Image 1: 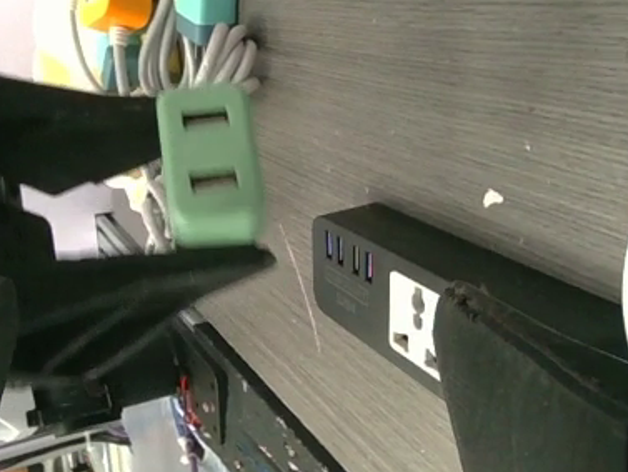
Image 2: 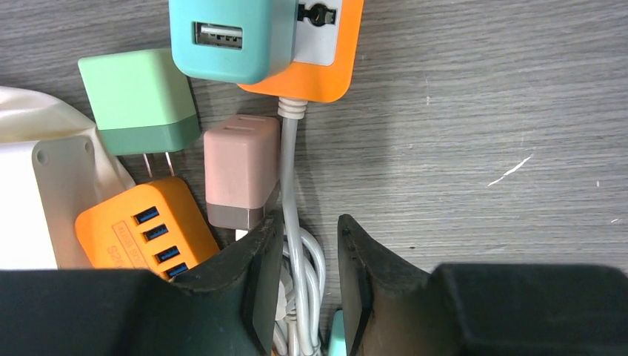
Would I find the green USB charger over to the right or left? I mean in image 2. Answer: Left.
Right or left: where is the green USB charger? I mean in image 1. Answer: Left.
